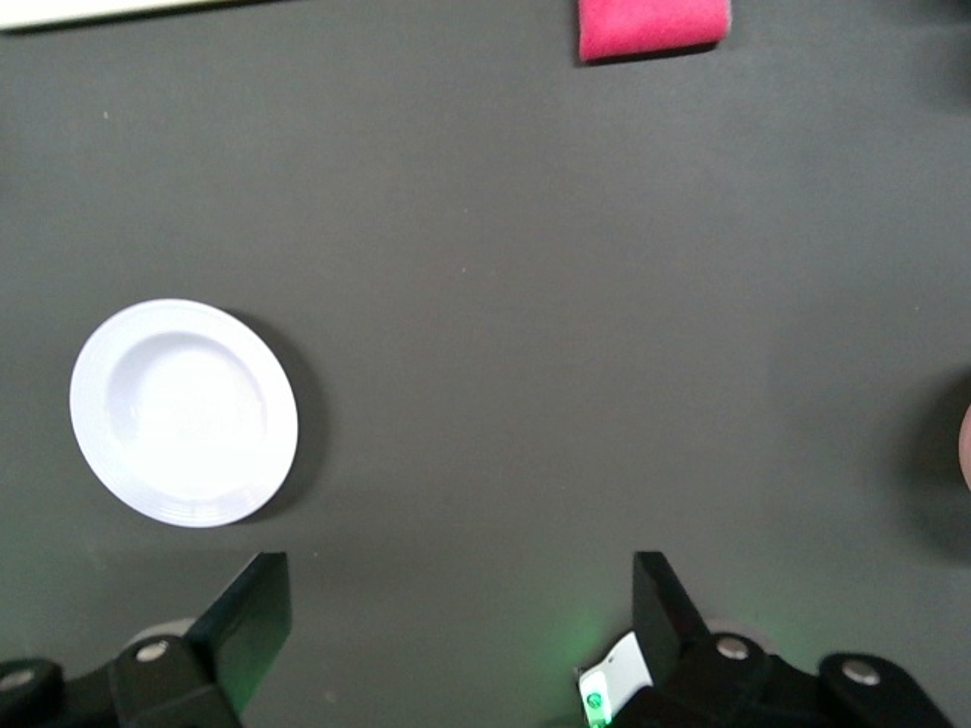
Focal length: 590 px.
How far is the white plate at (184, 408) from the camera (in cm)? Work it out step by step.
Physical span ≈ 22.0 cm
Edge pixels: (99, 328), (269, 498)
Apparent span = √((269 − 99)² + (498 − 328)²) = 240 px
Distance from the camera = focal length × physical span / apparent span = 590 × 22.0 / 240 = 54.1 cm
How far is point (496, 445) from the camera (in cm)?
56.5
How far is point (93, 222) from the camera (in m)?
0.551
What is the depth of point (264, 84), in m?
0.516
